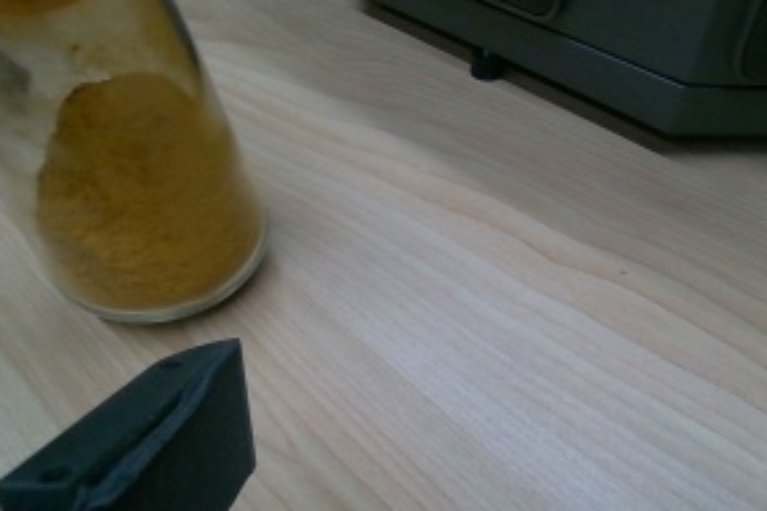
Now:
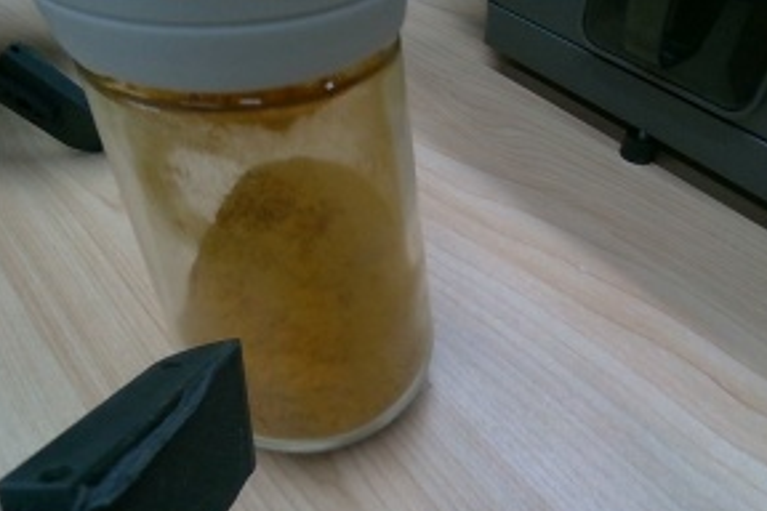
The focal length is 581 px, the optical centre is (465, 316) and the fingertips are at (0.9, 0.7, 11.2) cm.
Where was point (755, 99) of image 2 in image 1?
[555, 1]
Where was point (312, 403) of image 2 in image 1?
[152, 274]
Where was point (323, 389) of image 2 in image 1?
[162, 263]
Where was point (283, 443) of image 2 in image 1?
[132, 313]
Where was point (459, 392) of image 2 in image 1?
[300, 271]
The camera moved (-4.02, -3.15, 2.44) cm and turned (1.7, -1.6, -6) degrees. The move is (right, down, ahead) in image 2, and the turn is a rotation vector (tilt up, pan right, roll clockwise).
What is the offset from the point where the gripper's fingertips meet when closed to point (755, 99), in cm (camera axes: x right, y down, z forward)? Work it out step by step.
Same point in image 1: (555, 1)
Lens distortion: small
With the camera's turn undone = (555, 1) rotated by (-1.7, 1.6, 6) degrees = (601, 33)
Disparity in x = 601 - 755 = -154 px
Pixels from centre = 601 - 465 = 136 px
Depth = (focal length × move right - pixels from centre × move ahead) / disparity = (581 × (-4.02) - 136 × 2.44) / (-154) = (-2335.62 - 331.84) / (-154) = -2667.46 / (-154) = 17.3 cm
Right of the camera = (x - centre x) × depth / focal length = (755 - 465) × 17.3 / 581 = 8.6 cm
Down from the camera = (y - centre y) × depth / focal length = (99 - 316) × 17.3 / 581 = -6.5 cm
From the fingertips = (right, down, depth) - fingertips = (8.6, -6.5, 17.3) - (0.9, 0.7, 11.2) = (7.7, -7.2, 6.1) cm
Is that point where the fingertips would close? no
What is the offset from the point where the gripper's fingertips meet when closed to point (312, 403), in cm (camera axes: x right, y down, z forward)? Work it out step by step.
Same point in image 1: (152, 274)
Lens distortion: small
With the camera's turn undone = (152, 274) rotated by (-1.7, 1.6, 6) degrees = (178, 261)
Disparity in y = 261 - 403 = -142 px
Pixels from centre = 261 - 316 = -55 px
Depth = (focal length × move down - pixels from centre × move ahead) / disparity = (581 × (-3.15) - (-55) × 2.44) / (-142) = (-1830.15 - (-134.2)) / (-142) = -1695.95 / (-142) = 11.9 cm
Right of the camera = (x - centre x) × depth / focal length = (312 - 465) × 11.9 / 581 = -3.1 cm
Down from the camera = (y - centre y) × depth / focal length = (403 - 316) × 11.9 / 581 = 1.8 cm
From the fingertips = (right, down, depth) - fingertips = (-3.1, 1.8, 11.9) - (0.9, 0.7, 11.2) = (-4.0, 1.1, 0.7) cm
Is that point where the fingertips would close? maybe
